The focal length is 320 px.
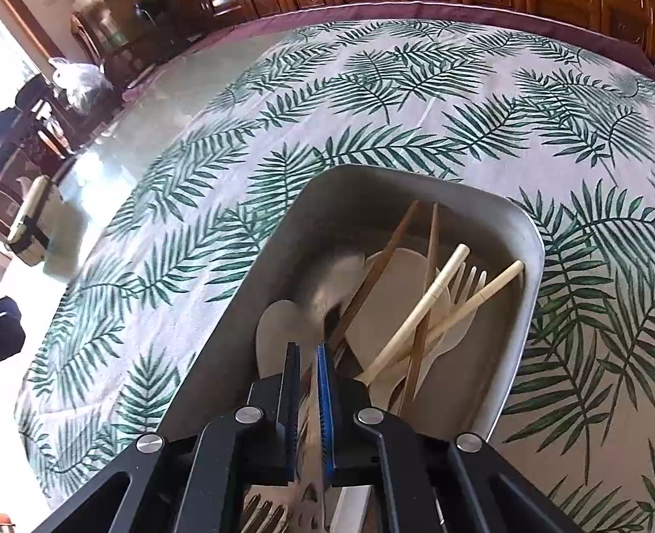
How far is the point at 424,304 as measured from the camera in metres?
0.135

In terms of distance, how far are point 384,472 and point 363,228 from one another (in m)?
0.141

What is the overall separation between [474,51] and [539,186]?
242 millimetres

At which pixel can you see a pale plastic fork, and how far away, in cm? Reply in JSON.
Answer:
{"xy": [466, 283], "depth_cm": 14.3}

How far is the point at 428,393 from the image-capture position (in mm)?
143

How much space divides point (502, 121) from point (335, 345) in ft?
0.770

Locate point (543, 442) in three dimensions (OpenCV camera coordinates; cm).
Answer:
(11.1, 8.7, 11.4)

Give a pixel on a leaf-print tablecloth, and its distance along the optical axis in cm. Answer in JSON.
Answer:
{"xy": [361, 98], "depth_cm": 28.7}

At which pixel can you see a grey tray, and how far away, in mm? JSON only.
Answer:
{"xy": [523, 242], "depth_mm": 123}

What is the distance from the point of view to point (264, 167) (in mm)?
267

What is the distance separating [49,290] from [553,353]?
20.57 inches

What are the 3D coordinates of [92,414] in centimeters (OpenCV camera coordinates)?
(-19.6, 12.4, 18.9)

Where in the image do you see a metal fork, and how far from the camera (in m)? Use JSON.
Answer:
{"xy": [266, 520], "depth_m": 0.118}

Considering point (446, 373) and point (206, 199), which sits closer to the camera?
point (446, 373)

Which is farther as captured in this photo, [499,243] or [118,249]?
[118,249]

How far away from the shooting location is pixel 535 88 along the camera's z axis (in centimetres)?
23.7

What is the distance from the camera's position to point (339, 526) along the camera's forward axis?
10.3cm

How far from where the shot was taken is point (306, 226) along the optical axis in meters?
0.166

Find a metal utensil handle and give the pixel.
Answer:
(311, 436)

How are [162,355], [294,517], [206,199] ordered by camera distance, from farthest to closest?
[206,199]
[162,355]
[294,517]

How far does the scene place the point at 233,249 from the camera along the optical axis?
23.0 cm

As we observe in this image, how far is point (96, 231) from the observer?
321 millimetres
